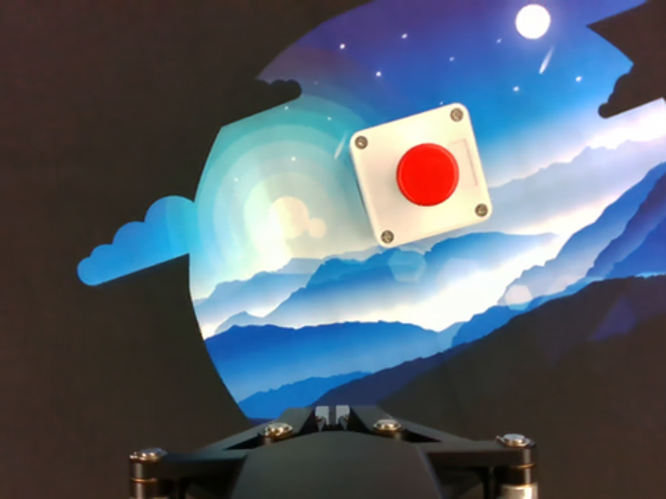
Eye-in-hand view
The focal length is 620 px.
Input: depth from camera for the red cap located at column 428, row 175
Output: roughly 0.340 m
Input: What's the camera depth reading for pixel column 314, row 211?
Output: roughly 0.432 m
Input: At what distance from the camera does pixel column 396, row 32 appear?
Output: roughly 0.422 m
